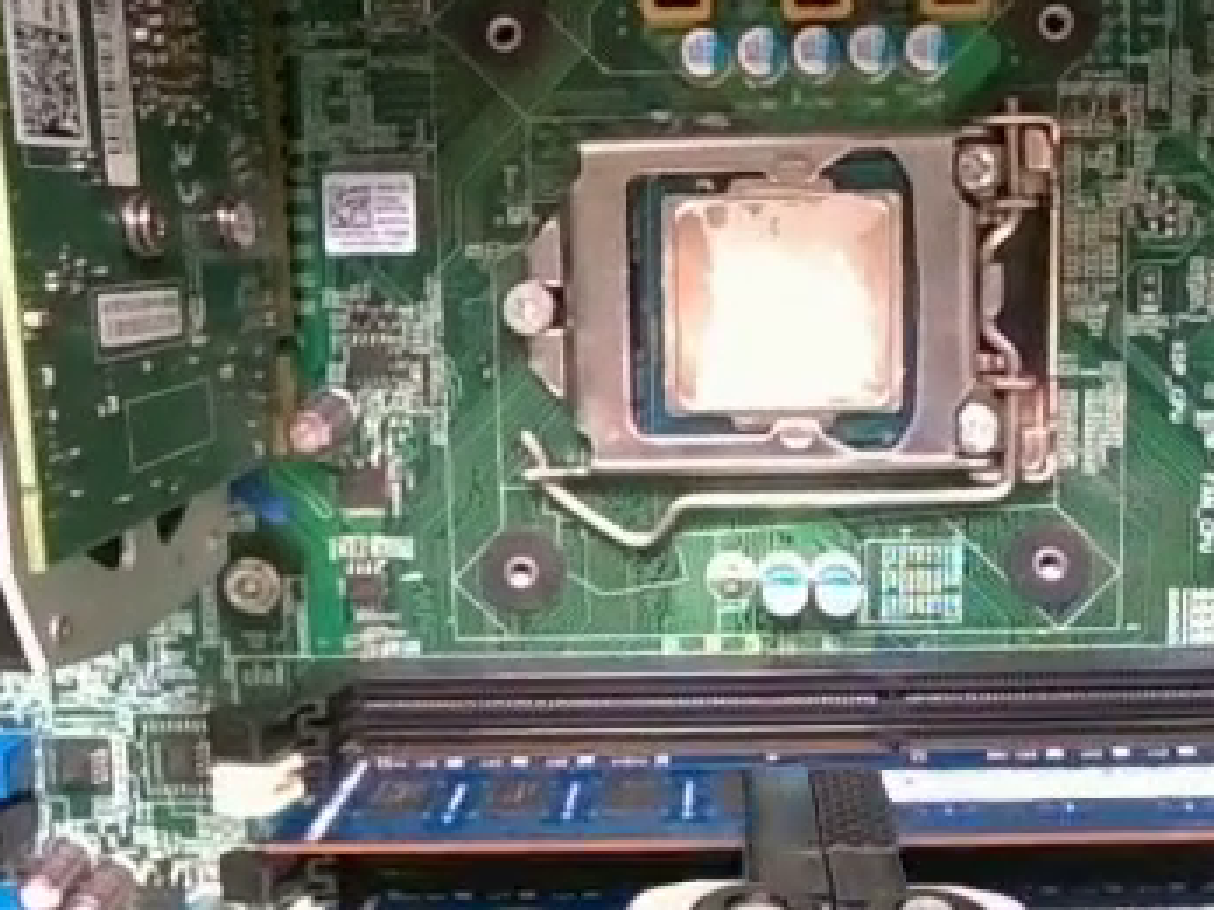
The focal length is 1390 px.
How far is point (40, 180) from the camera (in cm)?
12.7
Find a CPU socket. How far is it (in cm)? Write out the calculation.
Pixel: (771, 309)
Opposite edges: (509, 319), (1054, 307)
Span in pixels = √((1054 − 509)² + (319 − 307)²) = 545 px
Physical span ≈ 7.5 cm
Depth = focal length × physical span ÷ span in pixels = 1390 × 7.5 ÷ 545 = 19.1 cm
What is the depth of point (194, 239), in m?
0.158
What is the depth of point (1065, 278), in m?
0.191
